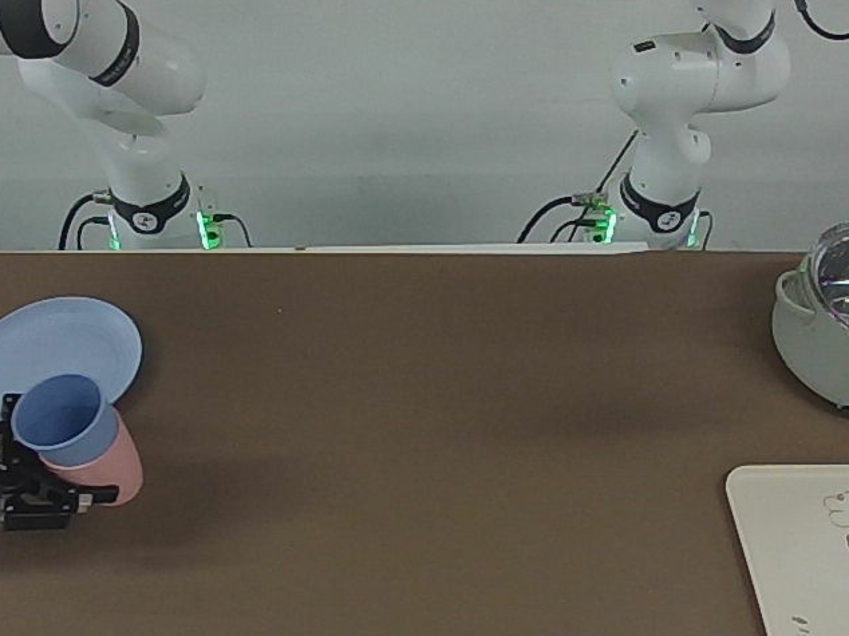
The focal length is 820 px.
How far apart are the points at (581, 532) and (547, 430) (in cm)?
15.0
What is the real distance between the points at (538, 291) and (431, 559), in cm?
46.2
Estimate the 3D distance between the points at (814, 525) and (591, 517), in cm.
26.7
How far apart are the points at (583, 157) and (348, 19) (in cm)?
61.1
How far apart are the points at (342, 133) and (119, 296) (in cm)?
80.3
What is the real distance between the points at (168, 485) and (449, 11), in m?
1.103
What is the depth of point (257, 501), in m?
0.995
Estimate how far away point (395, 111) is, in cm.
176.3
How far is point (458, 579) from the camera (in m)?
0.943
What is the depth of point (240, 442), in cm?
104.7
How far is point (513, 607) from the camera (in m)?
0.922
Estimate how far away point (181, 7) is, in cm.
155.5
